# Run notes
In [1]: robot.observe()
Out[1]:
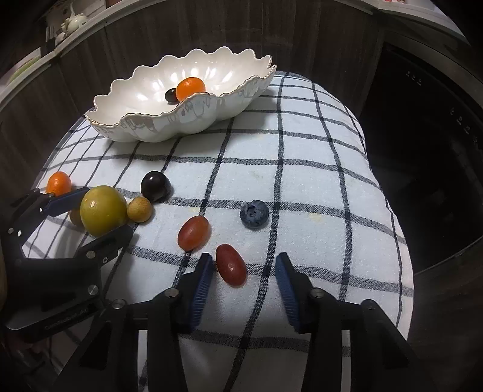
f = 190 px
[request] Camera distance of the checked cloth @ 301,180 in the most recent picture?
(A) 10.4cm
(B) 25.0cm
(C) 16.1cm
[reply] (C) 16.1cm
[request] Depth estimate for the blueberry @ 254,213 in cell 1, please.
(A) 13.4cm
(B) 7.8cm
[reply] (A) 13.4cm
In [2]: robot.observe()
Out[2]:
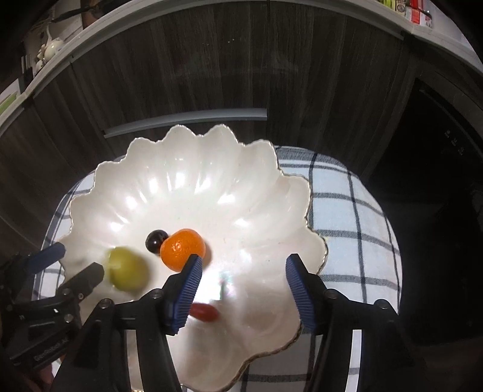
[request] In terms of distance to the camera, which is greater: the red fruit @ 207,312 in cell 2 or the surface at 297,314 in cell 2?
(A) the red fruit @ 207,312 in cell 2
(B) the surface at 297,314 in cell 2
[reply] (A) the red fruit @ 207,312 in cell 2
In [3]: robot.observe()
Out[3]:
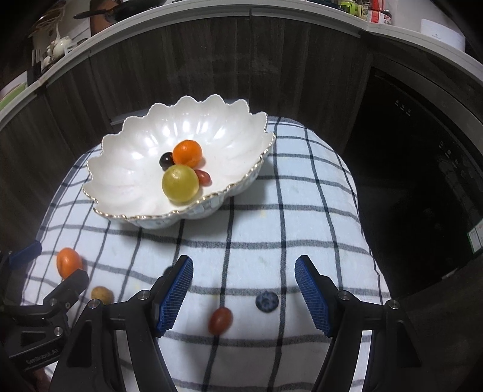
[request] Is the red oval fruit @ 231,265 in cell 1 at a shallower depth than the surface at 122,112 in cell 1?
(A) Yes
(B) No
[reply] (A) Yes
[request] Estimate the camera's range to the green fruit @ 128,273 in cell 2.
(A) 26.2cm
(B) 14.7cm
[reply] (B) 14.7cm
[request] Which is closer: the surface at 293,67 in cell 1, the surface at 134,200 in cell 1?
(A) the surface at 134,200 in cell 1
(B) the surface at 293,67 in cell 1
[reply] (A) the surface at 134,200 in cell 1
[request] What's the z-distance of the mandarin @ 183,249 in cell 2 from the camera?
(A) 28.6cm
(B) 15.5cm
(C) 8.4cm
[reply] (B) 15.5cm
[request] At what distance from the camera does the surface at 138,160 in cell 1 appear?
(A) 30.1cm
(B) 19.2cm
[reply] (B) 19.2cm
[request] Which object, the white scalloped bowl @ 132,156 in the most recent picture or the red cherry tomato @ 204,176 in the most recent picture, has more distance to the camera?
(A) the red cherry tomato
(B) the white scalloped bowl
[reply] (B) the white scalloped bowl
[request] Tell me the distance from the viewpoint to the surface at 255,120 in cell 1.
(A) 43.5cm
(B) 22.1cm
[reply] (B) 22.1cm
